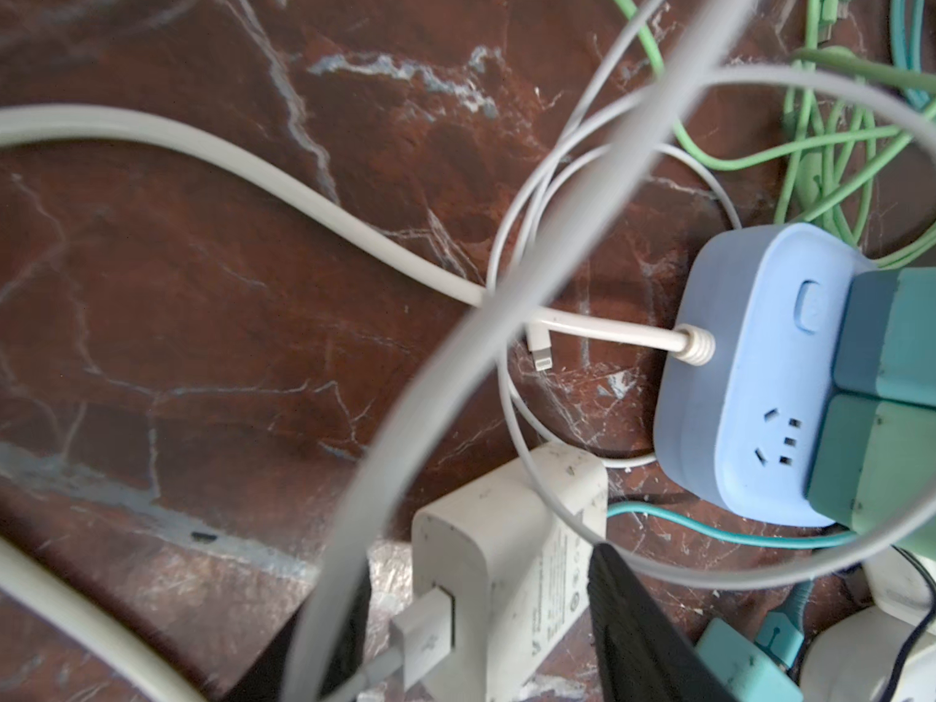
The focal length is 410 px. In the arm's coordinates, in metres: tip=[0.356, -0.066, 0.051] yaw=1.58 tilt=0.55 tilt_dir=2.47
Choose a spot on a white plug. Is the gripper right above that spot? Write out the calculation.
White plug: pixel (497, 551)
Spot straight below the gripper: (476, 571)
Gap right in the image ≈ 0.004 m
Gap up in the image ≈ 0.005 m
Image right, in the arm's axes = (cos(yaw), sin(yaw)) = (cos(1.58), sin(1.58)) = (-0.009, 1.000)
Image up, in the arm's axes = (-sin(yaw), cos(yaw)) = (-1.000, -0.009)
Move = gap right * image right + gap up * image up = 0.004 * (-0.009, 1.000) + 0.005 * (-1.000, -0.009) = (-0.005, 0.004) m
Goal = tip + move = (0.356, -0.066) + (-0.005, 0.004) = (0.351, -0.062) m
Length of the move = sqrt((-0.005)^2 + 0.004^2) = 0.006 m
Lined up (within 0.02 m)? 0.006 < 0.02, so yes
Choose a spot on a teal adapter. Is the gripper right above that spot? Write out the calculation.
Teal adapter: pixel (914, 354)
Spot straight below the gripper: (476, 571)
Gap right in the image ≈ 0.140 m
Gap up in the image ≈ 0.043 m
Image right, in the arm's axes = (cos(yaw), sin(yaw)) = (cos(1.58), sin(1.58)) = (-0.009, 1.000)
Image up, in the arm's axes = (-sin(yaw), cos(yaw)) = (-1.000, -0.009)
Move = gap right * image right + gap up * image up = 0.140 * (-0.009, 1.000) + 0.043 * (-1.000, -0.009) = (-0.044, 0.140) m
Goal = tip + move = (0.356, -0.066) + (-0.044, 0.140) = (0.312, 0.074) m
Length of the move = sqrt((-0.044)^2 + 0.140^2) = 0.147 m
Lined up (within 0.02 m)? 0.147 >= 0.02, so no
